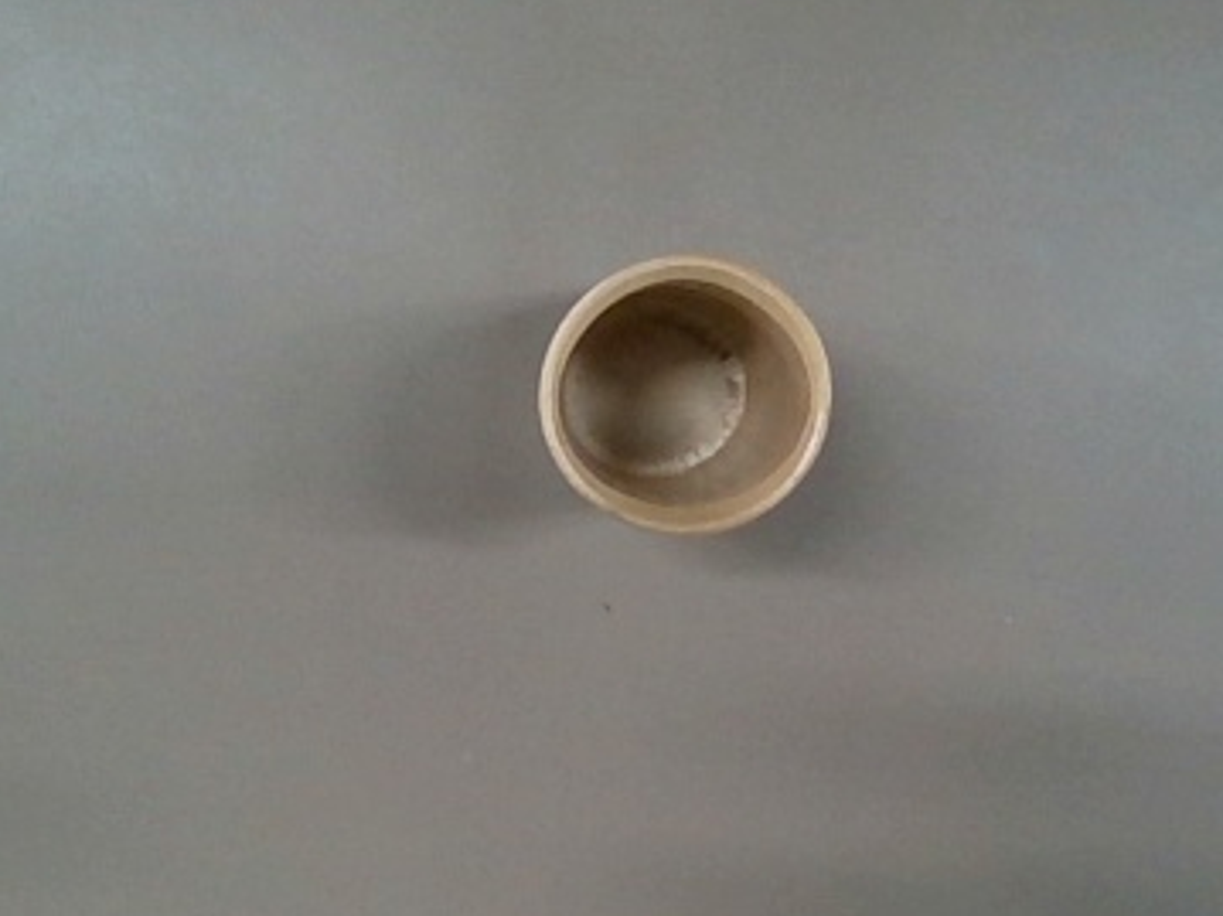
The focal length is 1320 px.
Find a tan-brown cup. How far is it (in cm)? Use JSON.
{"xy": [683, 400], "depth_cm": 49.5}
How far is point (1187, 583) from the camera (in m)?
0.524
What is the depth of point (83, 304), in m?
0.491
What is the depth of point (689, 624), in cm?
52.1
